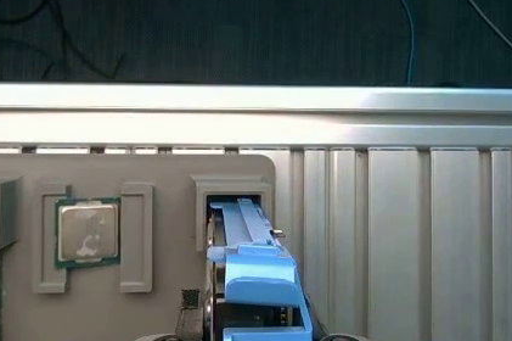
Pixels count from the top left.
To grasp the processor chip, the gripper must open about 1.3 inches.
The distance from the camera to the processor chip comes out to 10.5 inches.
